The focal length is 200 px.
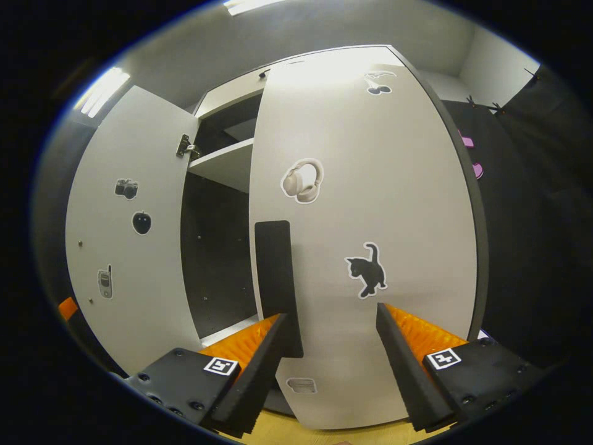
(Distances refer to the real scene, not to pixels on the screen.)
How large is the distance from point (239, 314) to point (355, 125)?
1.964ft

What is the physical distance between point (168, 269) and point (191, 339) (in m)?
0.184

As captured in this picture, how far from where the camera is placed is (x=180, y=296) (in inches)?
13.35

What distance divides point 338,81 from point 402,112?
129 mm

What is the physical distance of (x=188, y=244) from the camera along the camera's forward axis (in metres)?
0.395

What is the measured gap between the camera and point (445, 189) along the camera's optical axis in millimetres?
174

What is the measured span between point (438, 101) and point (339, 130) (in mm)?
175

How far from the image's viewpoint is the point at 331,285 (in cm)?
20.2

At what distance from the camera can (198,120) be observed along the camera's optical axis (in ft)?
1.334

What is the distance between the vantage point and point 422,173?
7.29 inches

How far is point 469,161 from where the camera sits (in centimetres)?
16.4

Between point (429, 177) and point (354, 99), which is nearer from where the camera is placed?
point (429, 177)

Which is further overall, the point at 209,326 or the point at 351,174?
the point at 209,326

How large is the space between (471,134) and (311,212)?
934mm

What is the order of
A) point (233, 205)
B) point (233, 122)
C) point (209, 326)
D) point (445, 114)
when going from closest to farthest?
1. point (445, 114)
2. point (209, 326)
3. point (233, 122)
4. point (233, 205)

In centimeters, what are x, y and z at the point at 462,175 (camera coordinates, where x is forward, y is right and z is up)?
(16.6, 19.3, 6.6)

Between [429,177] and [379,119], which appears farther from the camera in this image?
[379,119]

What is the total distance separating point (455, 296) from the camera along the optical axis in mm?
152

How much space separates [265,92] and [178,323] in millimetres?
537

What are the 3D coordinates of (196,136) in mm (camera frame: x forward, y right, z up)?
(410, -260, 243)

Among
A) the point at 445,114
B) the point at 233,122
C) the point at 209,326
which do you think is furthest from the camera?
the point at 233,122

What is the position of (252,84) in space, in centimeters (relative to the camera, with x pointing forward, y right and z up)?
(35.4, -12.2, 37.0)

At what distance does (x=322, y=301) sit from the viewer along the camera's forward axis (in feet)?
0.666
